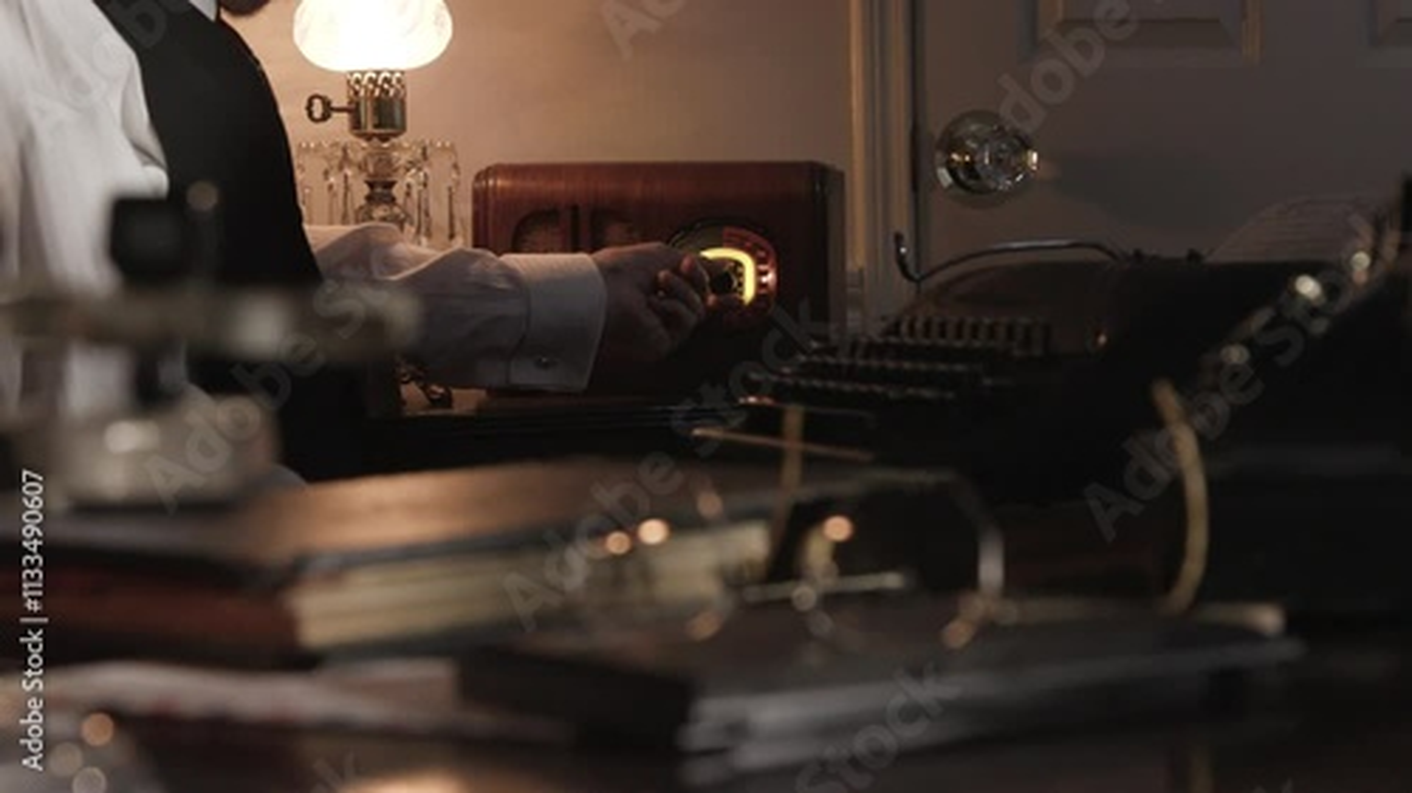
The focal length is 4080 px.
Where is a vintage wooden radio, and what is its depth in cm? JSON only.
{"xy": [701, 221], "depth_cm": 381.9}
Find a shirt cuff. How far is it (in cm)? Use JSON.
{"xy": [557, 320], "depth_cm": 349.1}
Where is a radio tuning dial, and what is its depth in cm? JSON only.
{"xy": [738, 266], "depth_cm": 380.3}
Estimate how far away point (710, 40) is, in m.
4.228
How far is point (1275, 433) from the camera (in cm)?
217.6
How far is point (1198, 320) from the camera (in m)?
2.246
